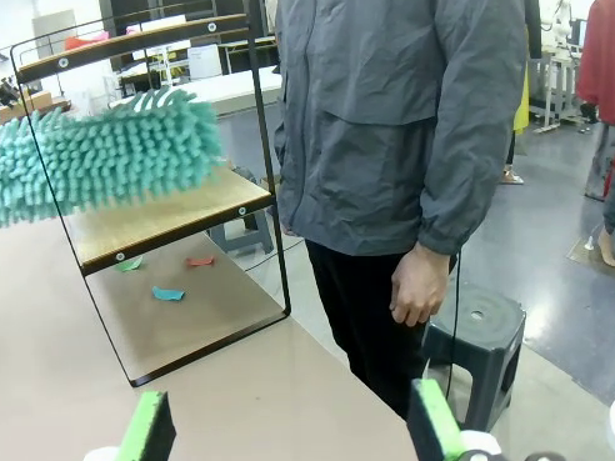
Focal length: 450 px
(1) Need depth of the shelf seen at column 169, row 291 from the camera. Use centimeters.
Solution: Close to 60.2 centimeters.
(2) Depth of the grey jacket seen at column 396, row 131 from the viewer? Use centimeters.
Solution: The depth is 56.3 centimeters.
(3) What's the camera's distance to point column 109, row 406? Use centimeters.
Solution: Roughly 42.1 centimeters.
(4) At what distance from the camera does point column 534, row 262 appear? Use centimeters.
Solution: Point column 534, row 262 sits about 188.2 centimeters away.
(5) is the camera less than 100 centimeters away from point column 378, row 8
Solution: Yes
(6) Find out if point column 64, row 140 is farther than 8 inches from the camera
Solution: Yes
